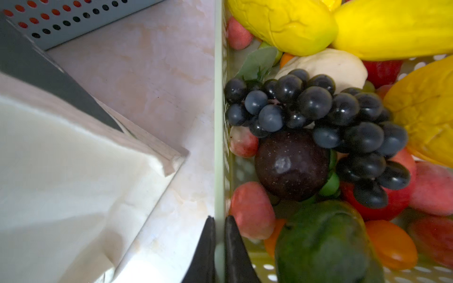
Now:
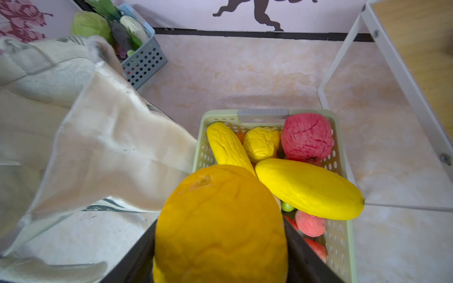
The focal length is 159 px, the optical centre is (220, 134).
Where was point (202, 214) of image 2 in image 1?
moved
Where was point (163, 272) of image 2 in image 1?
moved
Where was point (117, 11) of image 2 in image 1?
out of view
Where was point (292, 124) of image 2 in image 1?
out of view
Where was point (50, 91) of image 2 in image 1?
out of view
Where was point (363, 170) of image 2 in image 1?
out of view
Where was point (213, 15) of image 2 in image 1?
out of view
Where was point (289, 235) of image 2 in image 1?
on the gripper
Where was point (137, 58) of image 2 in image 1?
out of view
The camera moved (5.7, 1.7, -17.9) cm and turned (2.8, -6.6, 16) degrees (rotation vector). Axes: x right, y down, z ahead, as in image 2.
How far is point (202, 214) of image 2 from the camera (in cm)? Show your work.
In image 1: it moved, so can't triangulate
Depth by eye ≈ 6.8 cm
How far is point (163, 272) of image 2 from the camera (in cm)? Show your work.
In image 1: it moved, so can't triangulate
Depth by eye ≈ 6.3 cm
